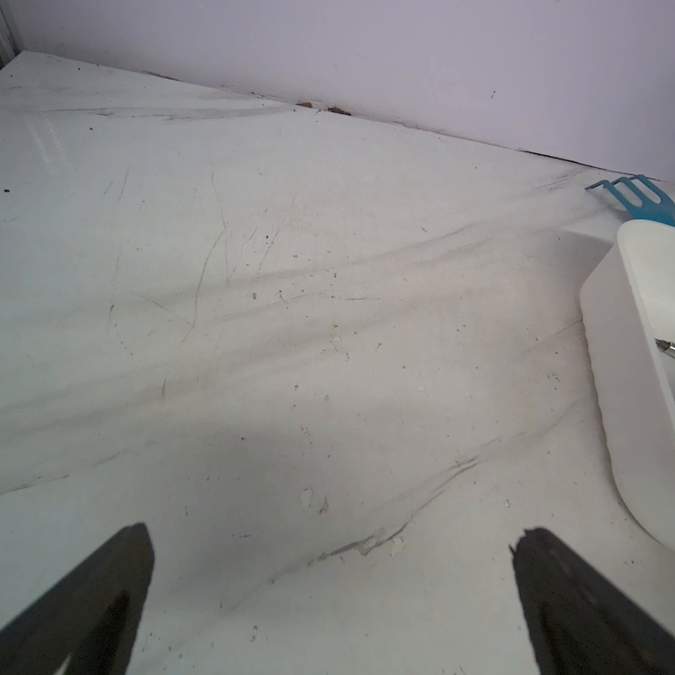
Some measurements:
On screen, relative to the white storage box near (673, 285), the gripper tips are lower.
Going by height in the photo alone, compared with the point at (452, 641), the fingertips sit higher.
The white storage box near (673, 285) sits 16in from the gripper's fingertips.
